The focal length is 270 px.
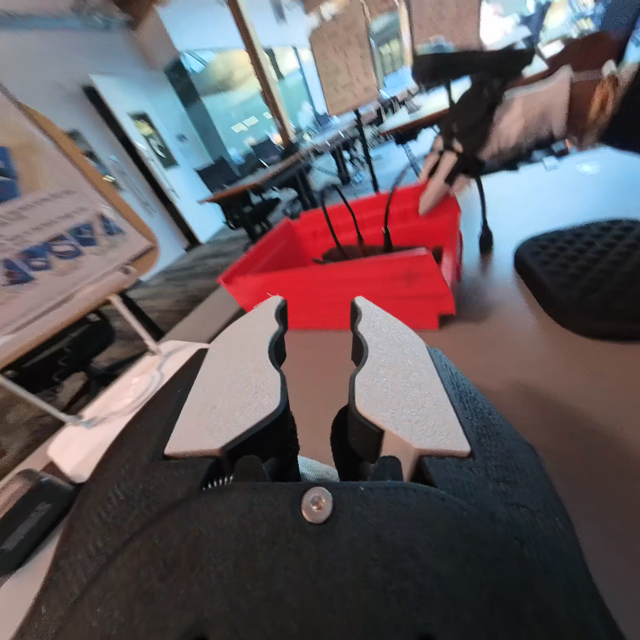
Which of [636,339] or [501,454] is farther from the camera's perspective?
[636,339]

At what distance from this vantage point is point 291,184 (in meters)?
3.395

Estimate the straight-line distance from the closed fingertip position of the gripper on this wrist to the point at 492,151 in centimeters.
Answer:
32.9

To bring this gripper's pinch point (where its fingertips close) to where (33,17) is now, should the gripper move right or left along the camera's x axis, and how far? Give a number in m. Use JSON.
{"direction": "left", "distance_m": 3.218}

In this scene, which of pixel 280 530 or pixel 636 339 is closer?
pixel 280 530

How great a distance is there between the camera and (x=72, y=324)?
1.262m

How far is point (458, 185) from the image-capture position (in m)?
0.354

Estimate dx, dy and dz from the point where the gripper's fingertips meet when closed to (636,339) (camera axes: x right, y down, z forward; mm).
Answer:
(248, 25, 67)

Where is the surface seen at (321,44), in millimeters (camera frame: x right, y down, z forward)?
(6, -1179, 1149)

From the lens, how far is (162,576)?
41 millimetres

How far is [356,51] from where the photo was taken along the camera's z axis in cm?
114.2

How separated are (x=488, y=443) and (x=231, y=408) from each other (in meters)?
0.064

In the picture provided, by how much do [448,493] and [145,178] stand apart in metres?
5.554

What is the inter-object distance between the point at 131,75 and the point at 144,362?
581.6 cm

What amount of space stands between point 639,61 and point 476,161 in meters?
0.137

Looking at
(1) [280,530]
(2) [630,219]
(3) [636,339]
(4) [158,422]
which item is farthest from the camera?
(2) [630,219]

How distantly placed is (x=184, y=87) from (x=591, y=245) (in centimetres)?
617.6

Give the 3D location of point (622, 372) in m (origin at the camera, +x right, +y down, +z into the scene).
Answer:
(0.223, 0.039, 0.198)

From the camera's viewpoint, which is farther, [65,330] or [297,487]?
[65,330]

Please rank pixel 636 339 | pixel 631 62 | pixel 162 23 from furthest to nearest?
pixel 162 23, pixel 631 62, pixel 636 339

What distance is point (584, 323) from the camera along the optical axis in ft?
0.741

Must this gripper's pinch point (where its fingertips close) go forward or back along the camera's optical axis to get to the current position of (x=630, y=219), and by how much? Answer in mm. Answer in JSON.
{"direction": "forward", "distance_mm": 146}

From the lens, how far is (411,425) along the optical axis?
0.068 m

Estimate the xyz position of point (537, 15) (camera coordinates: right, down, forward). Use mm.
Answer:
(1703, -2381, 2099)

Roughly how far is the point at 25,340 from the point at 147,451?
358mm

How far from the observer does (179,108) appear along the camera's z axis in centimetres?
470.7

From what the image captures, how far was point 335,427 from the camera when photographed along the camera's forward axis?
0.246 meters
